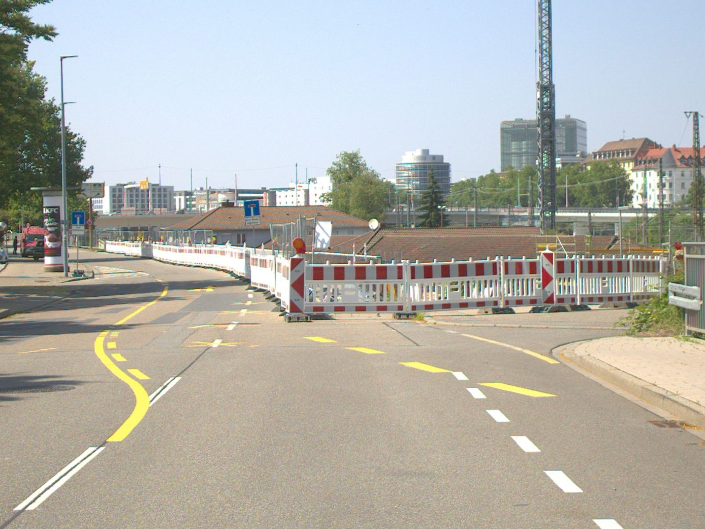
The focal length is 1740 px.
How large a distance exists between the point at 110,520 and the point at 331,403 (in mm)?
6501

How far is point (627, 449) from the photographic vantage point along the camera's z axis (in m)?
12.7

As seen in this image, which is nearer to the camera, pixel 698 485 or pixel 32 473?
pixel 698 485

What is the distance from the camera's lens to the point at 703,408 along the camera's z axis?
14.6m

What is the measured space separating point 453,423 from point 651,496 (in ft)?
13.8

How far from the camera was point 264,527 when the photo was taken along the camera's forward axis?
9375 millimetres

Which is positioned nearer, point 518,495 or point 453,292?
point 518,495

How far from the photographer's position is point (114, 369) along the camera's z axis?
20.6m

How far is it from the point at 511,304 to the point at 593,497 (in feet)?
77.4

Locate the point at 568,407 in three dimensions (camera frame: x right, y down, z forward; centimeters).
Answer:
(195, 128, 1577)

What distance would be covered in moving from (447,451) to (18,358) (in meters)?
11.5

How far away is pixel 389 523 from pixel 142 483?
2217 mm

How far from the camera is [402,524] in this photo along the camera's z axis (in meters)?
9.40

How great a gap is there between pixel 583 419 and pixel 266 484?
4580mm

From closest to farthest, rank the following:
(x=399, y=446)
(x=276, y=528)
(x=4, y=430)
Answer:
(x=276, y=528) → (x=399, y=446) → (x=4, y=430)

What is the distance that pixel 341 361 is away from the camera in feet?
69.1

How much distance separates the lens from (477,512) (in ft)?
32.5

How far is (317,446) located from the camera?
42.5 feet

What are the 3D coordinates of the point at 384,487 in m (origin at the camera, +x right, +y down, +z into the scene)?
(0.20, 1.38, 10.89)

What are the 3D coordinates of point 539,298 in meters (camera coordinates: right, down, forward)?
(3.68, 0.65, 34.26)

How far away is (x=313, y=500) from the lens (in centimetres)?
1030

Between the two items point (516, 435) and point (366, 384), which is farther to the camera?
point (366, 384)

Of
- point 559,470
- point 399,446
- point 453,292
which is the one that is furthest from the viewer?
point 453,292
